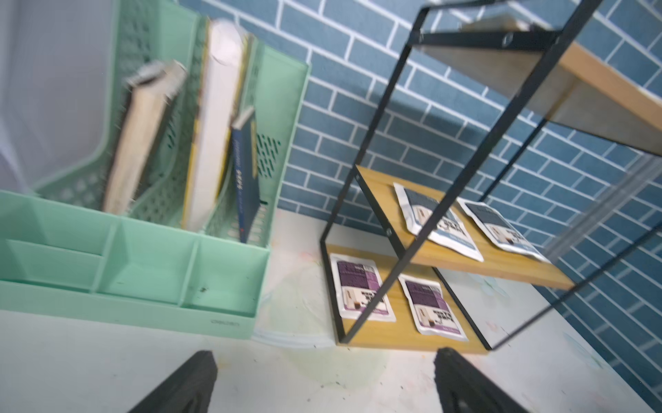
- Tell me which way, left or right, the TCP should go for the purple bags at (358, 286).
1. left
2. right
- 2.
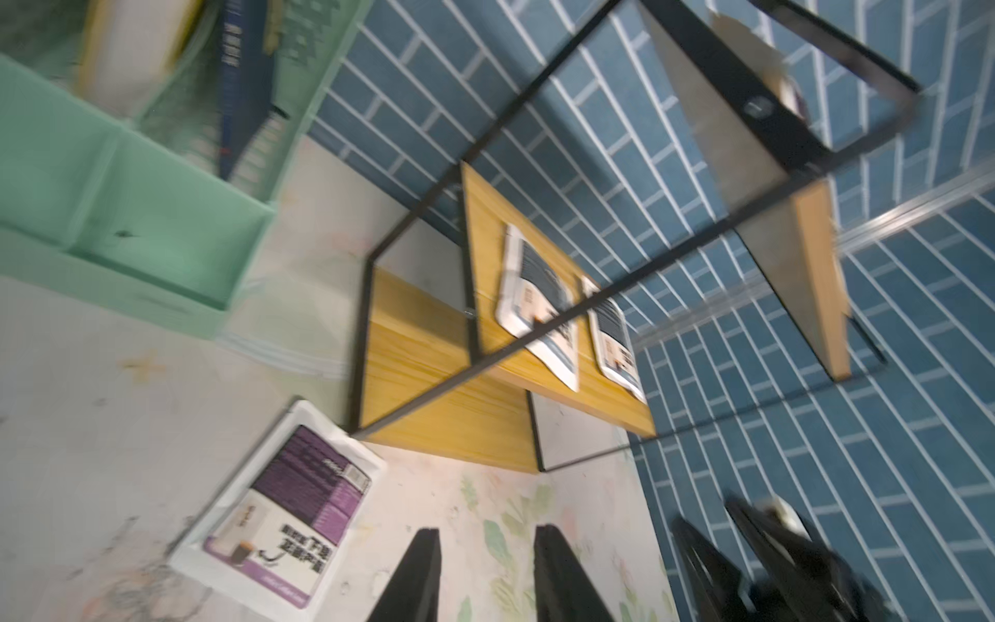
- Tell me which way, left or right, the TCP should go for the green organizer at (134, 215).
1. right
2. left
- 2.
